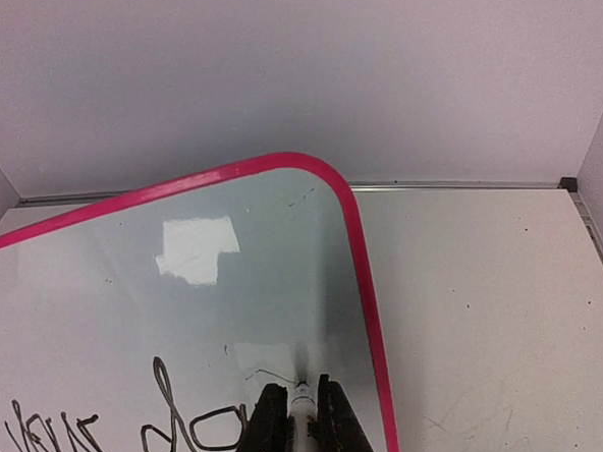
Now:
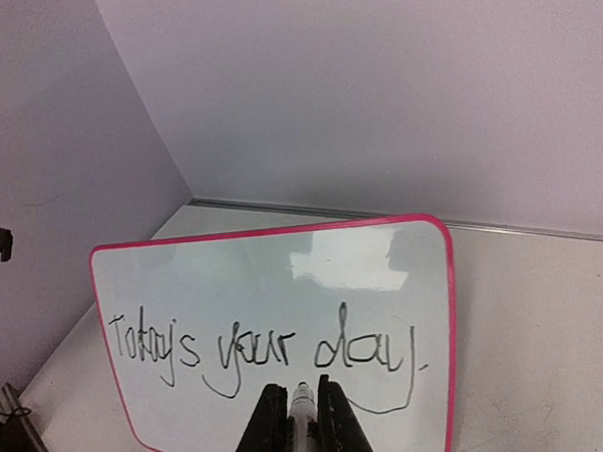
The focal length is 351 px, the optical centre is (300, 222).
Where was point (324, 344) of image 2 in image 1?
[150, 430]
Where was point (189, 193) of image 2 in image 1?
[15, 193]
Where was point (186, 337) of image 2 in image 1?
out of view
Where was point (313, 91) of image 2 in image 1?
[134, 35]
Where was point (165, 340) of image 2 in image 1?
out of view
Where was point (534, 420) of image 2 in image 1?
[493, 431]
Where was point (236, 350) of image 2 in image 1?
[33, 442]
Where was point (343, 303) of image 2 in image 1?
[160, 363]
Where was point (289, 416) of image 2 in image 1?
on the gripper
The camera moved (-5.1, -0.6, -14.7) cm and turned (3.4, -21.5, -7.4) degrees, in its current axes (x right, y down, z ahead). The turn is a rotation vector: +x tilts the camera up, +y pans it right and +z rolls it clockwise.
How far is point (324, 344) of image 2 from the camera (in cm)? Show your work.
In image 1: (150, 430)
Lens distortion: too large to triangulate
Depth ≈ 29.6 cm
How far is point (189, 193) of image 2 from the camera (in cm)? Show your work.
In image 1: (15, 193)
Lens distortion: too large to triangulate
Depth ≈ 102.6 cm
